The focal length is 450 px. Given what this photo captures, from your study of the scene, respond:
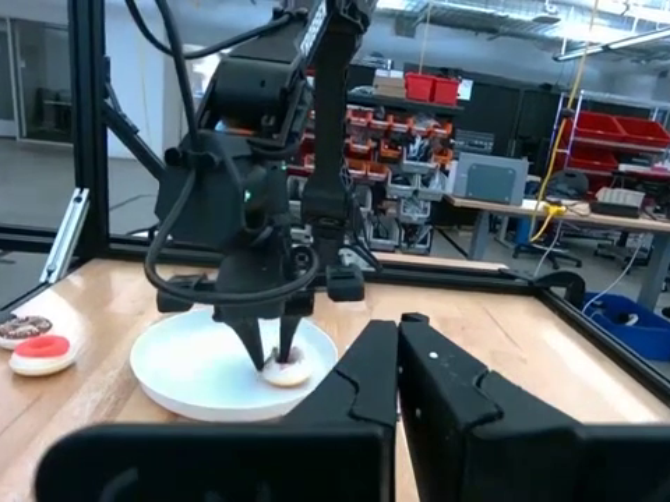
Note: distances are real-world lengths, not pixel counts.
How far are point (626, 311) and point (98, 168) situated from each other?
277.6cm

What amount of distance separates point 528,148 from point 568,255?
93.8 centimetres

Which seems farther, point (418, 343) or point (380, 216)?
point (380, 216)

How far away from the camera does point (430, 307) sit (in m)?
0.66

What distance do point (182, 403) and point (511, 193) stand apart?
6.919 ft

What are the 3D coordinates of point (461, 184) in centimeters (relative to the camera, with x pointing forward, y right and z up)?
(221.2, 62.5, 32.7)

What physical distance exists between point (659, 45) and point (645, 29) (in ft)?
0.89

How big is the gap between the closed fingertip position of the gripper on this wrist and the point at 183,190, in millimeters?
230

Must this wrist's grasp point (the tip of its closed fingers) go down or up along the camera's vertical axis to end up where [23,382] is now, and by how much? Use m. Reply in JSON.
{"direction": "down", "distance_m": 0.094}

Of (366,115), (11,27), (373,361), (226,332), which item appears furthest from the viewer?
(11,27)

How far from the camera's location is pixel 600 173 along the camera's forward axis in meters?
3.48

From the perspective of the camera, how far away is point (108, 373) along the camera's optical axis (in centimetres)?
42.1

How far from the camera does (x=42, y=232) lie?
726 mm

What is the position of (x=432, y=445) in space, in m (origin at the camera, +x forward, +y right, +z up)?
(0.072, 0.016, -0.031)

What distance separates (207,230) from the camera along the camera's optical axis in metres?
0.31

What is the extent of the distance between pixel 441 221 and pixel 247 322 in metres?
2.29

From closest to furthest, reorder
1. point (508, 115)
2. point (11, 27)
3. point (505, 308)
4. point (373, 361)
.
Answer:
point (373, 361)
point (505, 308)
point (508, 115)
point (11, 27)

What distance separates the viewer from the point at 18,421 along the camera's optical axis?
0.34m

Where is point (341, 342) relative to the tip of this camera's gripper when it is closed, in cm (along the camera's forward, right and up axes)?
(42.0, -0.7, -8.8)

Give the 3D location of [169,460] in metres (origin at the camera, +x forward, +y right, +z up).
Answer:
(0.034, -0.012, -0.016)

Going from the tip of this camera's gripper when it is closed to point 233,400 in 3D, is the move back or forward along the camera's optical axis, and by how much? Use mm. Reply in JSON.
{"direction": "forward", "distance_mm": 270}

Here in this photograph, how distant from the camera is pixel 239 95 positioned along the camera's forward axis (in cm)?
33.9

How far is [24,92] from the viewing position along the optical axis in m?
4.15

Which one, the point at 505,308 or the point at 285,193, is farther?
the point at 505,308

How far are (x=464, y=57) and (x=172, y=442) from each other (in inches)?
196.76

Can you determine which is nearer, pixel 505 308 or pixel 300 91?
pixel 300 91

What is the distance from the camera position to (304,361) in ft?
1.46
